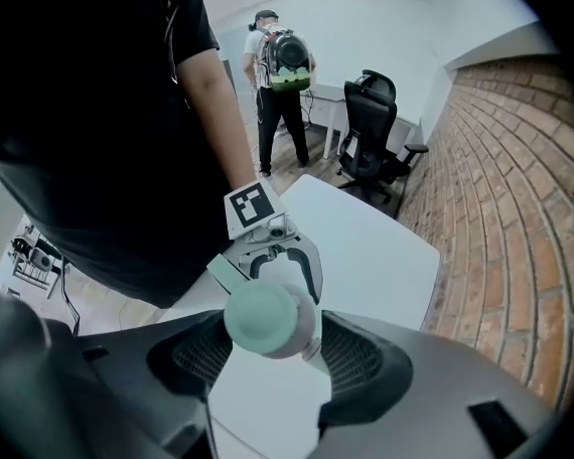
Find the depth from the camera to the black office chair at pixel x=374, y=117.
About 79.0 cm from the camera.
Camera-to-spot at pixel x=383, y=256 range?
It's 42.0 cm away.
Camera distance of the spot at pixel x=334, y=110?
About 137.9 cm.
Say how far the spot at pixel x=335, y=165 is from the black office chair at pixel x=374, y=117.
Somewhere around 103.9 cm.
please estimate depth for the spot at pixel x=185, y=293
36.2 cm or so.
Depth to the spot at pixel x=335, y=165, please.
Approximately 182.3 cm.
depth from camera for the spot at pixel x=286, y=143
Roughly 215.6 cm.
